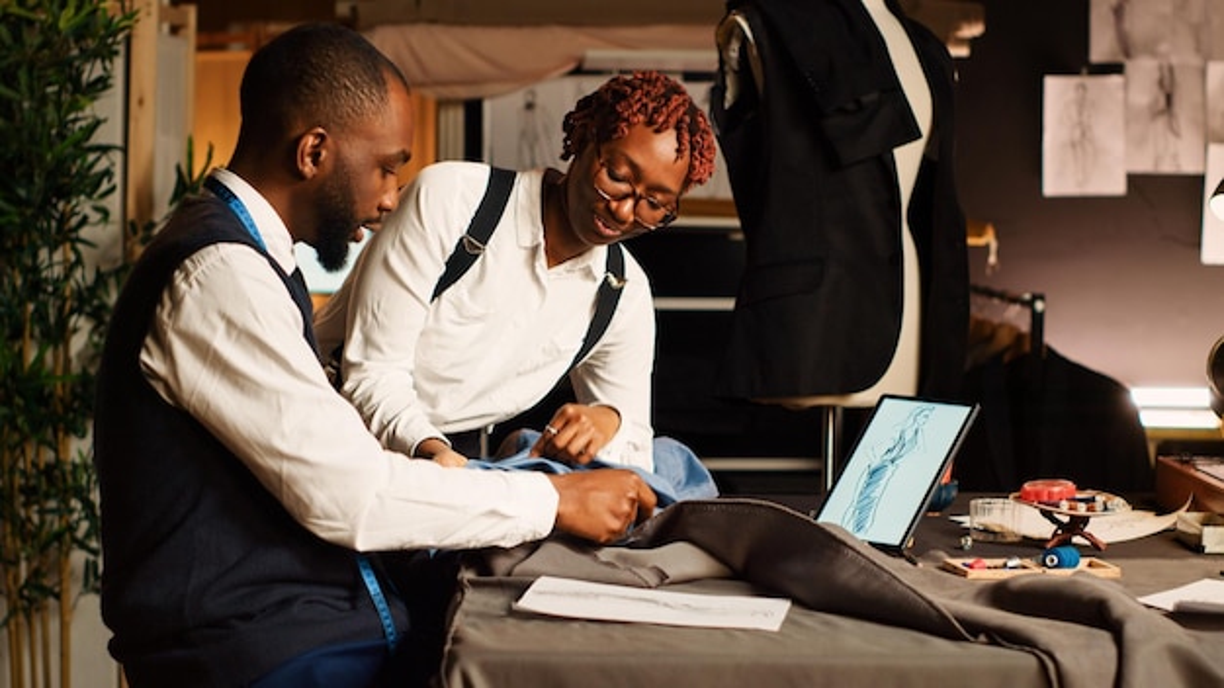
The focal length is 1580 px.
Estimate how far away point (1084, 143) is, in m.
4.949
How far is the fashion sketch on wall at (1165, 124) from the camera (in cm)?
490.2
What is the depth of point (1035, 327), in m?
4.180
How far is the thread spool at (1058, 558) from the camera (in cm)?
183.1
